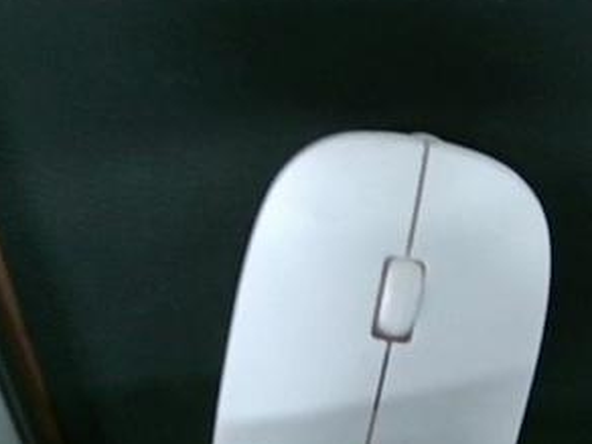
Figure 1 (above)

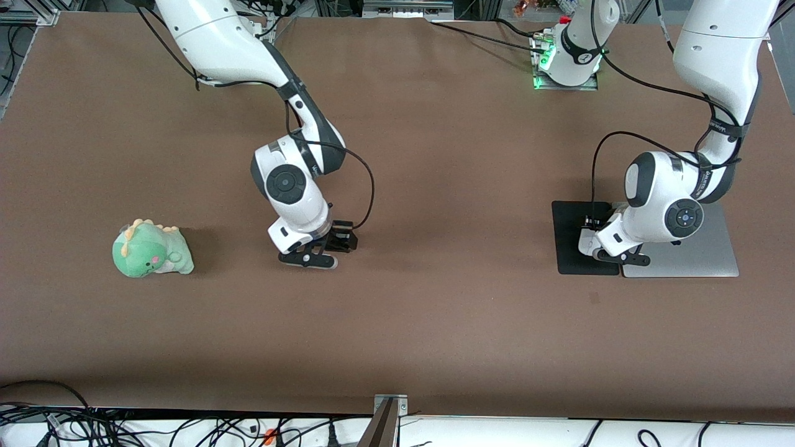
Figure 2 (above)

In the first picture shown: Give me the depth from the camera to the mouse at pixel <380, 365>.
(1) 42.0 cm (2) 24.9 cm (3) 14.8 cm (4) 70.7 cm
3
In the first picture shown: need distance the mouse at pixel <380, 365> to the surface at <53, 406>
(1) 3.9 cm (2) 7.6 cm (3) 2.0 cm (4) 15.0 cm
2
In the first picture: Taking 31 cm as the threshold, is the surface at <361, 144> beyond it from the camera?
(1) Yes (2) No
2
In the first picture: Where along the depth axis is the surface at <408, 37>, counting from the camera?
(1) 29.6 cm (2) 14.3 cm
2
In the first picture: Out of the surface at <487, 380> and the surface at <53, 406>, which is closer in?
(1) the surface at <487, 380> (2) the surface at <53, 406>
1
